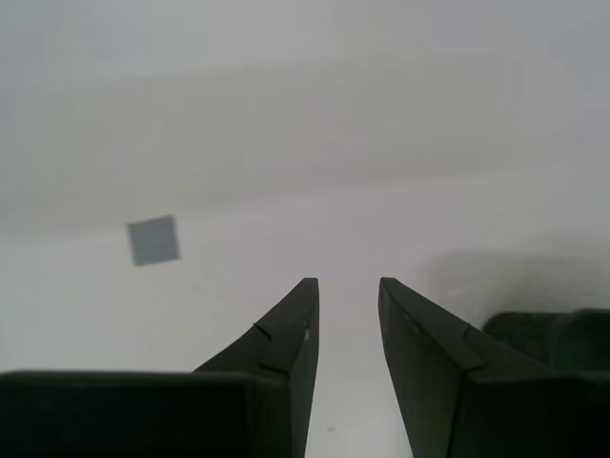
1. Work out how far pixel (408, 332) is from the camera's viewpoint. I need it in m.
About 0.079 metres
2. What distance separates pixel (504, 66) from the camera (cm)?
About 24.4 centimetres
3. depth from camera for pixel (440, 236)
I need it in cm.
About 22.0 centimetres
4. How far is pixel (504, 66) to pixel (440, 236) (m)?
About 0.125 metres
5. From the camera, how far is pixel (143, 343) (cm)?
About 20.4 centimetres
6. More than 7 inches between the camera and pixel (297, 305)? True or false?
False
